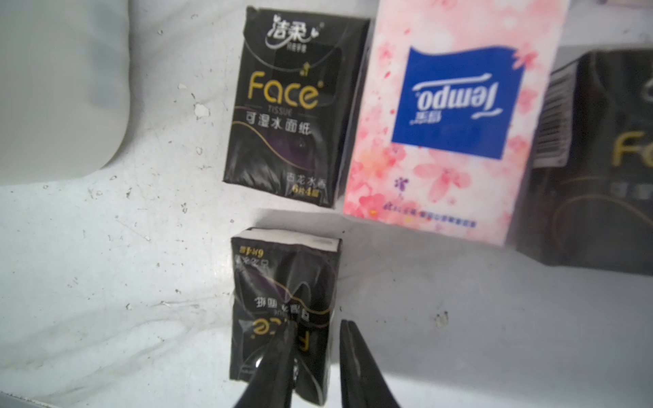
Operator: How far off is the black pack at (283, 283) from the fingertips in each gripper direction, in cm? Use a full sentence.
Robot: Your fingertips get to the black pack if you move the hand 1 centimeter to the left, 2 centimeters up and 1 centimeter forward.
